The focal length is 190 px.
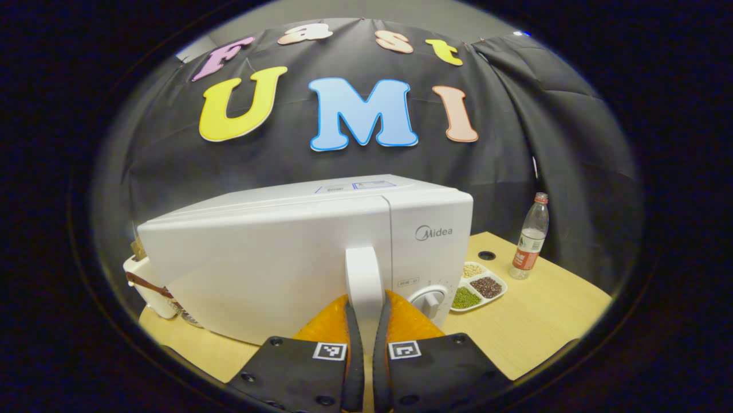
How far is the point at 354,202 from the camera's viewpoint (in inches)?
5.03

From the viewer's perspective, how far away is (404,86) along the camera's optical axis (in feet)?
1.715

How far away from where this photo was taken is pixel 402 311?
103 millimetres

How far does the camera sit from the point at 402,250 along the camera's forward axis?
135 millimetres

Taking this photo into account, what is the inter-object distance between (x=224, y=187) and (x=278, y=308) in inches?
20.49

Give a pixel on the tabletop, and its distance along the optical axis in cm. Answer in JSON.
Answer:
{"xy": [486, 254], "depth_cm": 45.6}

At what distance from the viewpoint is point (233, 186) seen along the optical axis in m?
0.461

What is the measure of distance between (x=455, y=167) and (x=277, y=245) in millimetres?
649

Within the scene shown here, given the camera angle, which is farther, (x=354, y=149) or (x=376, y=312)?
(x=354, y=149)

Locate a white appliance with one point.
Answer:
[146,287]

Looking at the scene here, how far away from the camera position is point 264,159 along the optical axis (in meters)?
0.478

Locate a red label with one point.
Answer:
[524,260]

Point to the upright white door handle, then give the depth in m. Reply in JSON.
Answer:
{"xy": [364, 269], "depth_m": 0.114}

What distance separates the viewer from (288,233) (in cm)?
11.9

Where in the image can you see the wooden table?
[544,321]

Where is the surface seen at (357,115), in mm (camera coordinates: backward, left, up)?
(-515, 31, 350)

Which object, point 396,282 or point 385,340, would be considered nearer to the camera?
point 385,340

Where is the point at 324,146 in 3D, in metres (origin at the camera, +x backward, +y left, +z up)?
(-0.514, 0.128, 0.222)

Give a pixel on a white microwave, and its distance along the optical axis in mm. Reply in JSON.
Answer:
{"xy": [275, 253], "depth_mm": 121}

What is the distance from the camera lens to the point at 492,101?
1.865ft

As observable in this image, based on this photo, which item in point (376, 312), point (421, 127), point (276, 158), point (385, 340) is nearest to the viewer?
point (385, 340)

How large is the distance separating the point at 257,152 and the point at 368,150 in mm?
352

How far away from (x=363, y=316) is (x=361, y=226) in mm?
72
